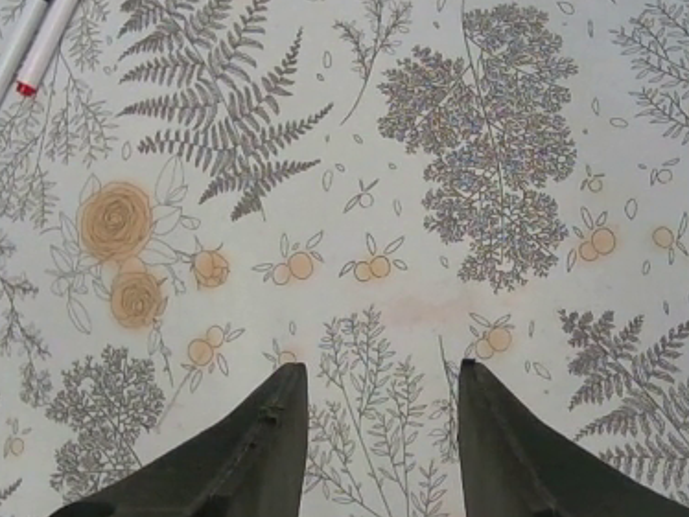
Camera-wise, the point at (43, 32) or the point at (653, 409), which is closer?
A) the point at (653, 409)
B) the point at (43, 32)
A) the point at (653, 409)

How distant is the point at (653, 409) from the point at (513, 322)?
A) 114 millimeters
B) 65 millimeters
B) 65 millimeters

From where the camera sits, does the point at (513, 322) lie nearer than the point at (218, 203)?
A) No
B) Yes
B) Yes

Give the 3D distance separating the point at (81, 435) and the point at (218, 203).
A) 125 millimeters
B) 222 millimeters
A) 125 millimeters

How far away from the viewer does the point at (81, 435) sit?
A) 341 millimeters
B) 694 millimeters
C) 167 millimeters
D) 82 millimeters
A) 341 millimeters

